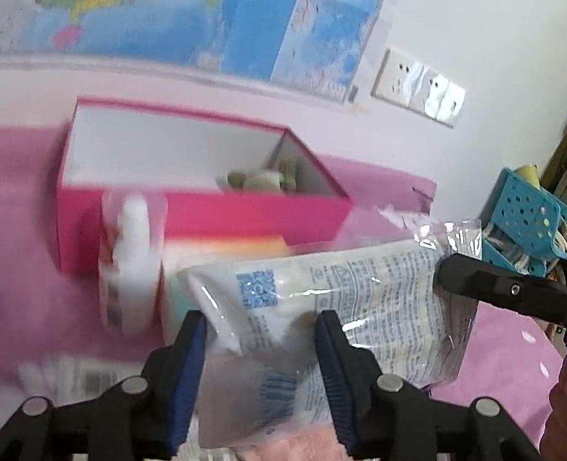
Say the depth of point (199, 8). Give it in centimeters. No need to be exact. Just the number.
34
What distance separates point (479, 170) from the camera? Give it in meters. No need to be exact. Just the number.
0.77
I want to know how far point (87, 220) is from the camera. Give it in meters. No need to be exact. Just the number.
0.22
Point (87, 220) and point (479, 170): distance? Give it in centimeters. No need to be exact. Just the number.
86
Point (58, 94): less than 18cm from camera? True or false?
False.
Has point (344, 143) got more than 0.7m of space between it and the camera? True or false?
False.
